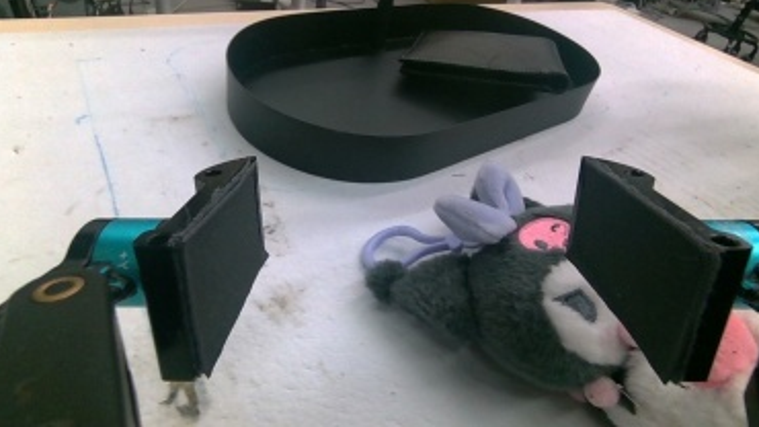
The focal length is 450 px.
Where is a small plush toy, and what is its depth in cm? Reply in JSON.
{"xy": [499, 292], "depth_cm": 14.4}
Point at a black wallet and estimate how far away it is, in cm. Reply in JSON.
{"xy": [487, 58], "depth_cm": 31.8}
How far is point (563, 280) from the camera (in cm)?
14.1
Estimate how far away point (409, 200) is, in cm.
23.1
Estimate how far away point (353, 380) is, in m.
0.153
